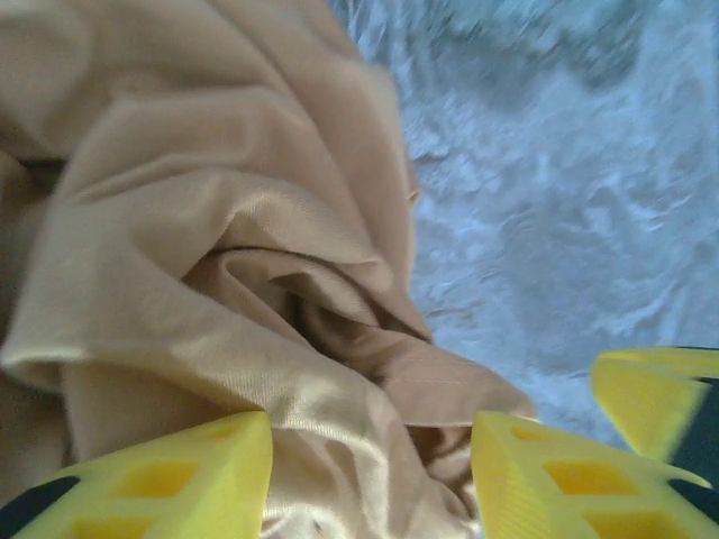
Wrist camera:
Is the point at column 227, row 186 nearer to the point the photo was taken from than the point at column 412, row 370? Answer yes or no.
Yes

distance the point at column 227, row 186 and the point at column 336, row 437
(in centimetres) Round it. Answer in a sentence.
The straight-line distance between the point at column 227, row 186 and the point at column 336, row 437 is 6 cm.

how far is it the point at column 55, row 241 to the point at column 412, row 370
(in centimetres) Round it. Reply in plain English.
Straight-line distance, the point at column 55, row 241 to the point at column 412, row 370: 9 cm.

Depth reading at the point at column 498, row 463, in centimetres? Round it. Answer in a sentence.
The depth of the point at column 498, row 463 is 8 cm.

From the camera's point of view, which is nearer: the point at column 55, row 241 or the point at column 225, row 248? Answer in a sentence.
Of the point at column 55, row 241 and the point at column 225, row 248, the one in front from the camera's view is the point at column 55, row 241.

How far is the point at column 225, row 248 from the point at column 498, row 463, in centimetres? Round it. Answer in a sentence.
distance from the point at column 225, row 248 to the point at column 498, row 463 is roughly 7 cm

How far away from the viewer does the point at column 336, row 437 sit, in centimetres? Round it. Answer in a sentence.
The range from the camera to the point at column 336, row 437 is 9 cm.

